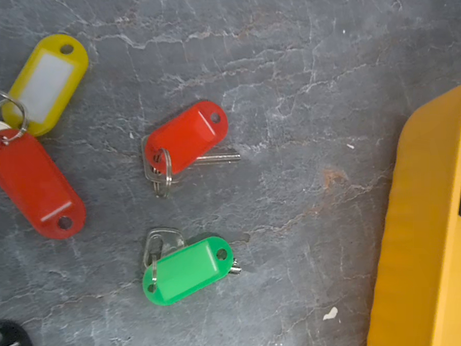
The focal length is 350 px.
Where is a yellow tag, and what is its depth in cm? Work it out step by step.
Position in the image: (52, 71)
Opposite edges: (28, 115), (73, 37)
Size in pixels = sqrt((73 - 28)^2 + (115 - 37)^2) = 90 px
Physical size ≈ 4.0 cm
Distance from the camera = focal length * physical size / size in pixels = 350 * 4.0 / 90 = 15.6 cm
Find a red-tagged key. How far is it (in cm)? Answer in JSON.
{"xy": [18, 162], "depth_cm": 14.6}
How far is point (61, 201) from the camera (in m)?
0.155
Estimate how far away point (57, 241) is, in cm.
16.0
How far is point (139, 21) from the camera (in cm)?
17.7
